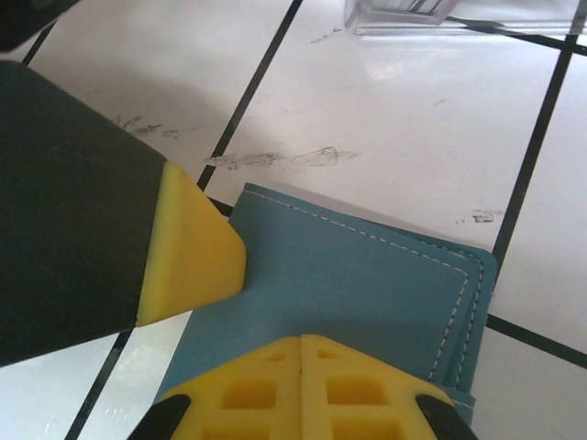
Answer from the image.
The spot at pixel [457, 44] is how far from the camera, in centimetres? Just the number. 13.1
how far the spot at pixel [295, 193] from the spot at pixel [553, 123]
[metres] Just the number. 0.089
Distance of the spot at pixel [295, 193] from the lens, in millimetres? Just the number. 124
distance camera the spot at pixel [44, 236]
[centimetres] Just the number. 6.2
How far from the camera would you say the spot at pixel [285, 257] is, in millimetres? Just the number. 107
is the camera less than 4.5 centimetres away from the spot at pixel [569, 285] No
